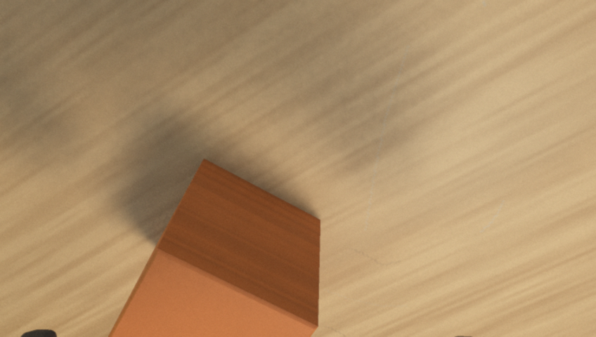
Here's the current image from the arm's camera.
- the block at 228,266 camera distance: 11.3 cm
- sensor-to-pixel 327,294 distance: 16.4 cm
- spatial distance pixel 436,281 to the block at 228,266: 7.5 cm
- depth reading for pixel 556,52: 13.0 cm
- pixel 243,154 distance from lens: 14.5 cm
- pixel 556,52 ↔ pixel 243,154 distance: 8.3 cm
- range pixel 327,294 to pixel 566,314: 7.3 cm
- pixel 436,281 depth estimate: 16.0 cm
